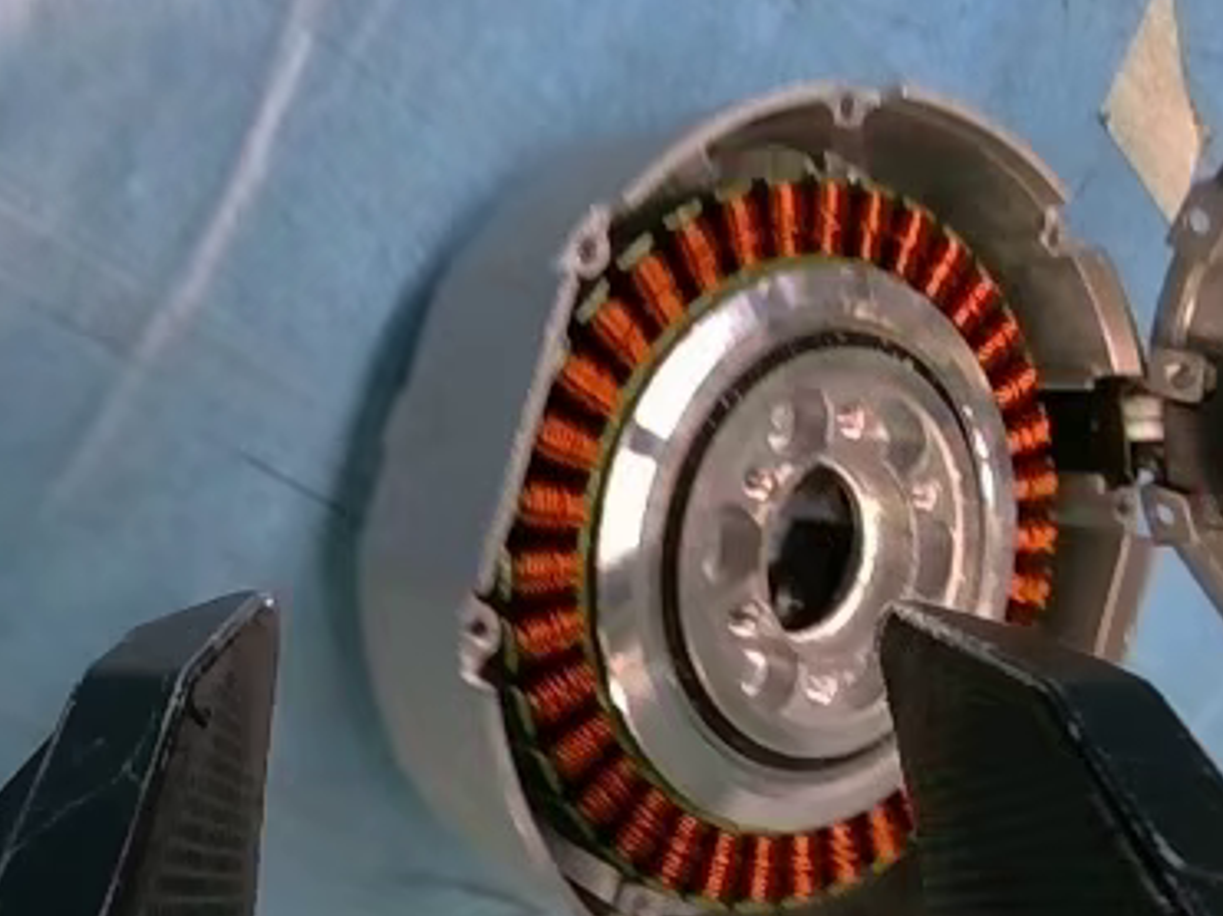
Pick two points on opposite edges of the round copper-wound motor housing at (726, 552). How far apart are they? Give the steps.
Physical span ≈ 9.6 cm
Endpoints: (520, 886), (990, 126)
Span in the image = sqrt((990 - 520)^2 + (886 - 126)^2) = 894 px
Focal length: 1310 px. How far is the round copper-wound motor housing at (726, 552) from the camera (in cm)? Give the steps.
Depth = focal length * physical span / span in the image = 1310 * 9.6 / 894 = 14.1 cm
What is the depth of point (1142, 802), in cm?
7.0
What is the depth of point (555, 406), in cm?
12.6
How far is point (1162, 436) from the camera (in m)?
0.14
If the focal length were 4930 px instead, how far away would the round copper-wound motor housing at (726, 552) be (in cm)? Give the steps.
Depth = focal length * physical span / span in the image = 4930 * 9.6 / 894 = 52.9 cm
